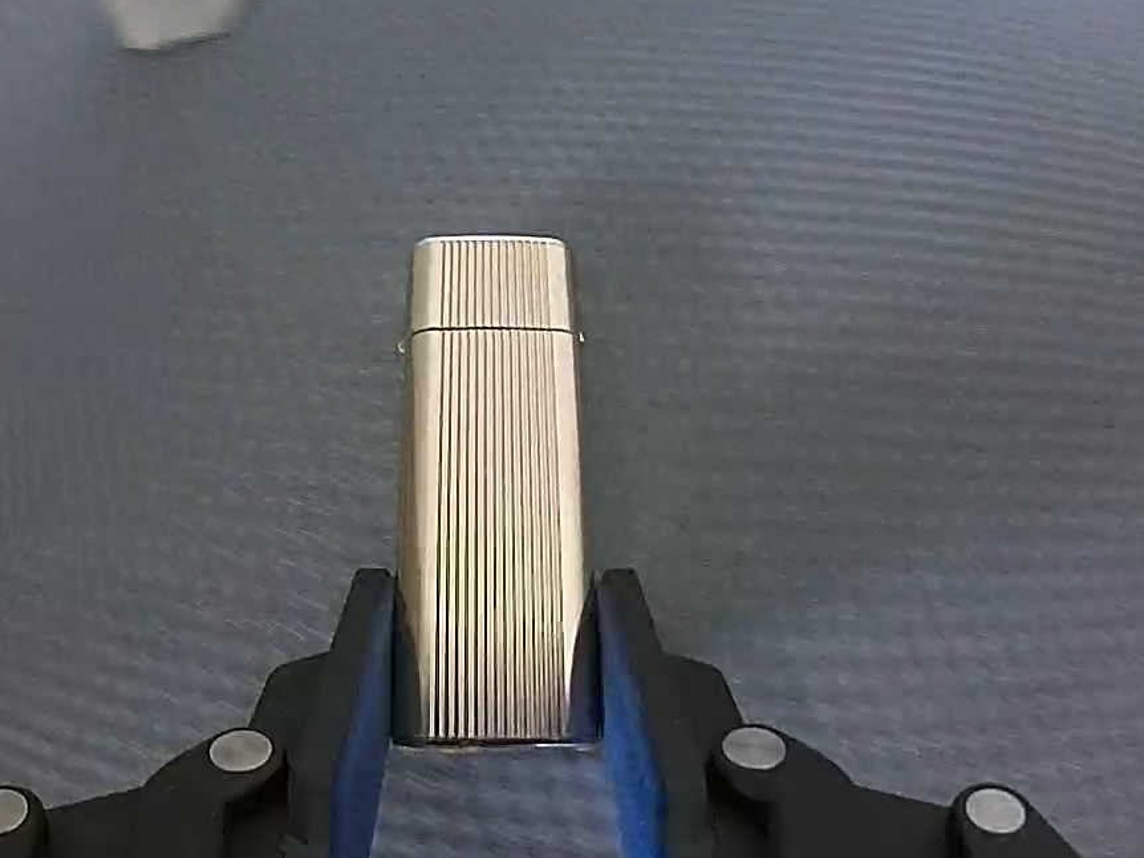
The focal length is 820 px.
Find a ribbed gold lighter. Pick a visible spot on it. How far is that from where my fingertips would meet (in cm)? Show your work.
Where the fingertips would meet: at (505, 611), depth ~ 12.9 cm
Ribbed gold lighter: at (493, 468), depth ~ 12.7 cm
Forward = object depth - fingertip depth = 12.7 - 12.9 = -0.2 cm
Right of the fingertips ~ -0.2 cm
Down from the fingertips ~ -2.4 cm
Distance = sqrt(forward**2 + right**2 + down**2) = sqrt((-0.2)**2 + (-0.2)**2 + (-2.4)**2) = 2.4 cm
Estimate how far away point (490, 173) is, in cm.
18.7
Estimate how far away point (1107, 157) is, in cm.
17.2
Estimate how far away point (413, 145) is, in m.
0.19
